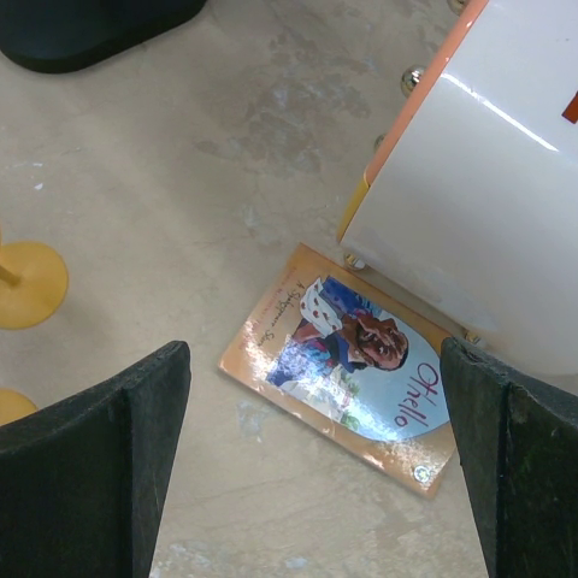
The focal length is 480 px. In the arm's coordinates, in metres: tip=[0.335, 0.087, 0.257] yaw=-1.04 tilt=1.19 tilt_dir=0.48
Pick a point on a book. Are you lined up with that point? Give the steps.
Book: pixel (328, 348)
Spot straight below the gripper: (275, 401)
Error right in the image ≈ 0.043 m
Error up in the image ≈ 0.043 m
Image right, in the arm's axes = (cos(yaw), sin(yaw)) = (cos(-1.04), sin(-1.04)) = (0.506, -0.862)
Image up, in the arm's axes = (-sin(yaw), cos(yaw)) = (0.862, 0.506)
Move = error right × image right + error up × image up = 0.043 × (0.506, -0.862) + 0.043 × (0.862, 0.506) = (0.059, -0.015) m
Target = tip + move = (0.335, 0.087) + (0.059, -0.015) = (0.394, 0.072) m
Length of the move = √(0.059² + (-0.015)²) = 0.061 m
Lined up (within 0.02 m)? 0.061 ≥ 0.02, so no
